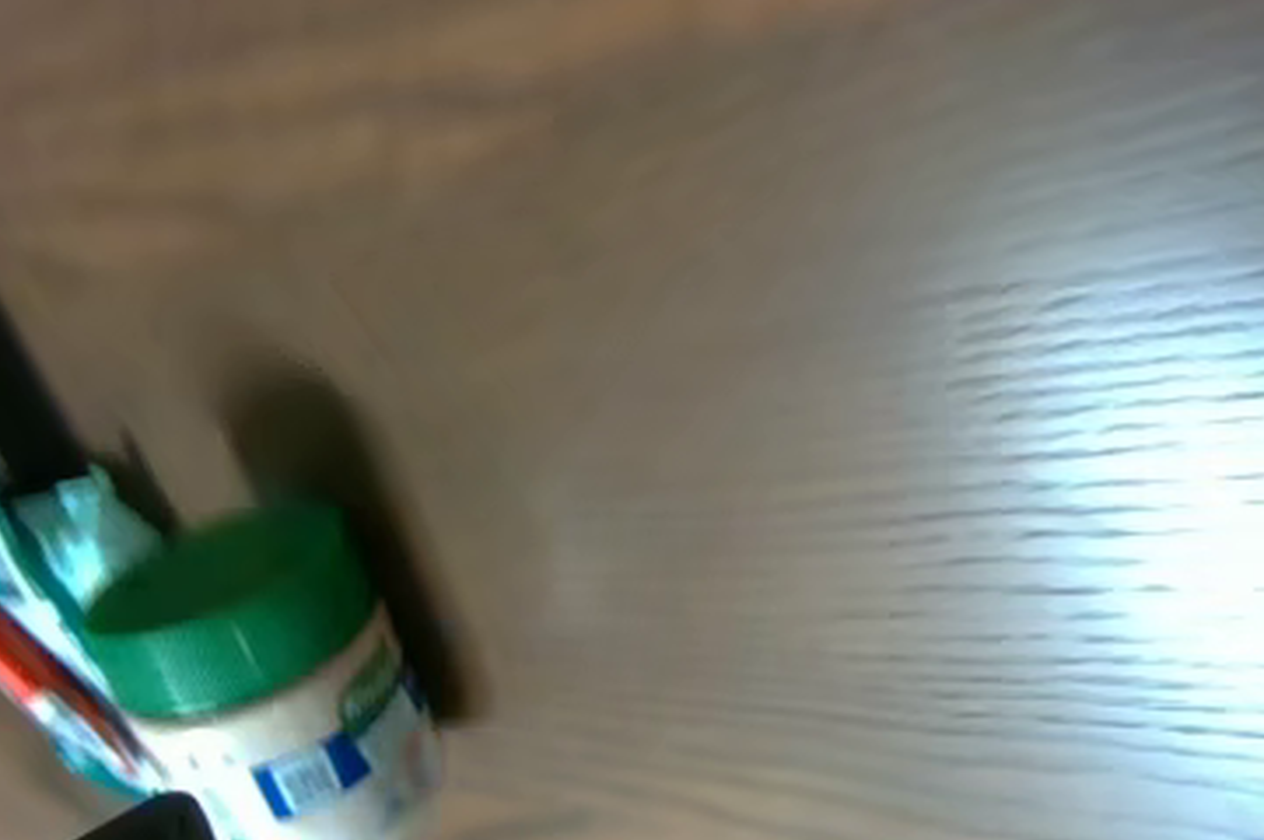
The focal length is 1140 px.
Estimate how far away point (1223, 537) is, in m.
0.18
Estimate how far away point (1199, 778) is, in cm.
20.7
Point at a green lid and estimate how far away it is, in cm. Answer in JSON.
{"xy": [222, 621], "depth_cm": 25.9}
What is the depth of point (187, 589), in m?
0.28
